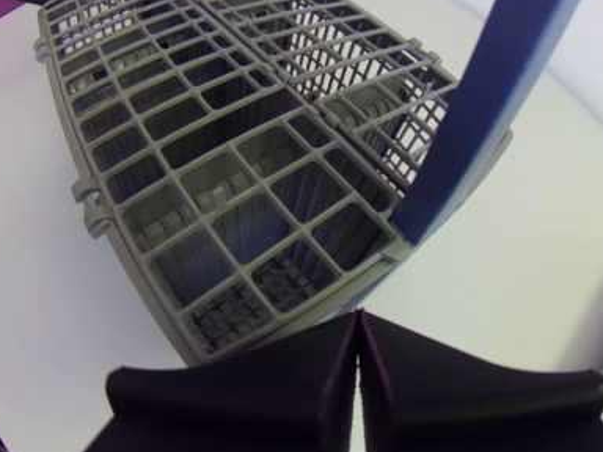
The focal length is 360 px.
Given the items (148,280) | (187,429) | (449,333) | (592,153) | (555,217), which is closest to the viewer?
(187,429)

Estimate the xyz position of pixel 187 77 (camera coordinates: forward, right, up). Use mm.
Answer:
(127, -46, 57)

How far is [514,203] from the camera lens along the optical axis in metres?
0.272

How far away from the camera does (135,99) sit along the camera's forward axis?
117mm

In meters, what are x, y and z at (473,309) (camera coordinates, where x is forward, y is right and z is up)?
(0.219, 0.116, -0.058)

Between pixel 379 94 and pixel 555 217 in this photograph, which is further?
pixel 555 217

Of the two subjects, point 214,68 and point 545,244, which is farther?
point 545,244

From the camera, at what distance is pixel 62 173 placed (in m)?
0.224

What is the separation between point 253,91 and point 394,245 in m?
0.076

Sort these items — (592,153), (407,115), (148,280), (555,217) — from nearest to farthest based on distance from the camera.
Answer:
(148,280)
(407,115)
(555,217)
(592,153)

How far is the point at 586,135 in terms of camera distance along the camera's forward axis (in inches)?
14.13

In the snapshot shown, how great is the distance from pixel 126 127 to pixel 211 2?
0.089 metres

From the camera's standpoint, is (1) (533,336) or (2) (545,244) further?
(2) (545,244)

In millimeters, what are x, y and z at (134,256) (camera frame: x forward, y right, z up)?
(87, -44, -8)

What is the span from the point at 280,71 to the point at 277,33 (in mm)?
33

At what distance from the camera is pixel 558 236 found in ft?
0.862

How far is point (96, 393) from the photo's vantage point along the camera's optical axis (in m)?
0.164

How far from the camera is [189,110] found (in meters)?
0.121

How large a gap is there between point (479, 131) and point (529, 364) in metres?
0.219

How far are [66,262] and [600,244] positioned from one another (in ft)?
1.512

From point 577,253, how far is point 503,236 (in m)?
0.093

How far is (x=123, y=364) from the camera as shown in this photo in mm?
175

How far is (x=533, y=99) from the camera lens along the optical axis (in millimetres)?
367
